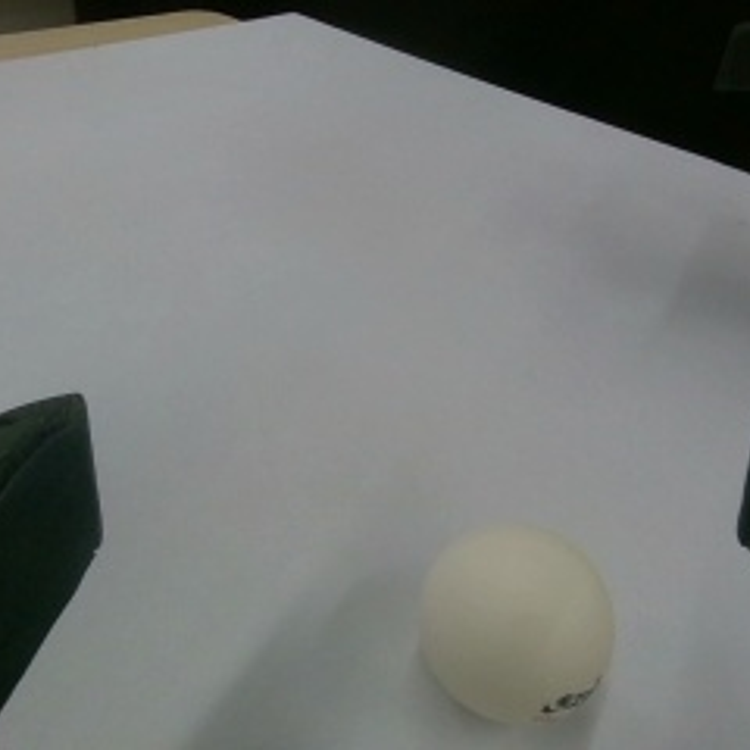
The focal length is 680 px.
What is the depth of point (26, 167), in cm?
29.9
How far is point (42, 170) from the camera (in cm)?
29.8
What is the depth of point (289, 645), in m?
0.15
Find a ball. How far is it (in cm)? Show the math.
Location: (517, 620)
Endpoints: (420, 625), (614, 625)
Size in the image = 614 - 420 = 194 px
Physical size: about 3.9 cm
Distance = focal length * physical size / size in the image = 680 * 3.9 / 194 = 13.7 cm
